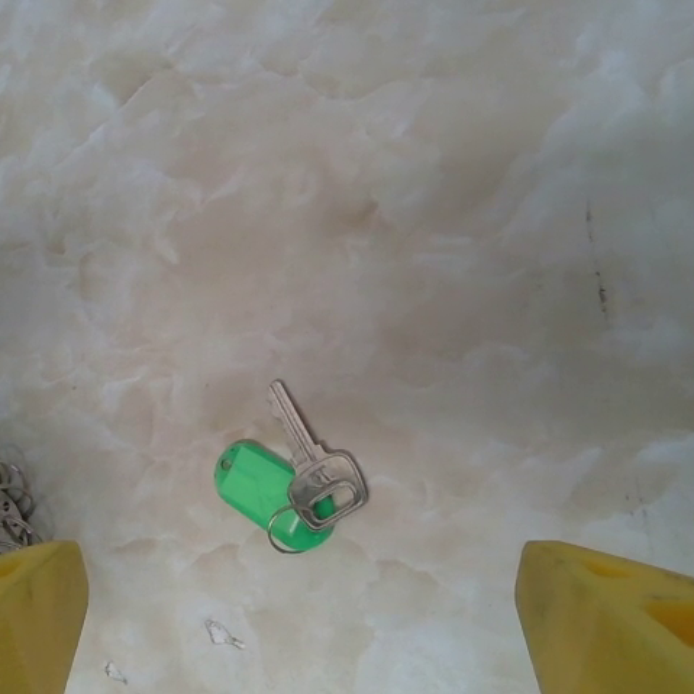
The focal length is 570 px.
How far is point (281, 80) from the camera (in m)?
0.226
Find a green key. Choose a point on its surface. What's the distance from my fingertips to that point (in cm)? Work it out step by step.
Where the fingertips would meet: at (302, 569), depth: about 9.3 cm
Green key: at (255, 477), depth: about 19.8 cm
Ahead = object depth - fingertip depth = 19.8 - 9.3 = 10.5 cm
Right of the fingertips: about -1.6 cm
Down from the fingertips: about 0.7 cm
Straight-line distance = sqrt(ahead^2 + right^2 + down^2) = sqrt(10.5^2 + (-1.6)^2 + 0.7^2) = 10.6 cm
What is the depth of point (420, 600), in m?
0.169
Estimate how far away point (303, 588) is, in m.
0.187
